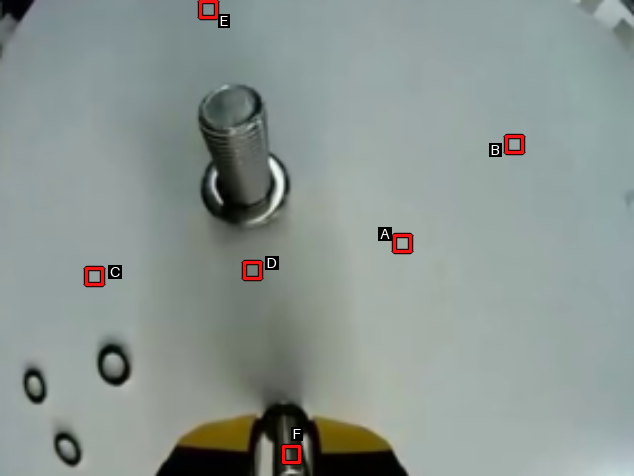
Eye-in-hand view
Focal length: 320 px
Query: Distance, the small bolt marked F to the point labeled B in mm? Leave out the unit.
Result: 208
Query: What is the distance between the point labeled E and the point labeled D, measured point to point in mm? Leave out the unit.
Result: 195
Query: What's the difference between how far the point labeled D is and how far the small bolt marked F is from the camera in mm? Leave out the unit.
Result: 54
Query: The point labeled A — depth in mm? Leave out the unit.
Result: 144
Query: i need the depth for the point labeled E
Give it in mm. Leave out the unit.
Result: 182
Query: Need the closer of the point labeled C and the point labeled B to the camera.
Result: point labeled C
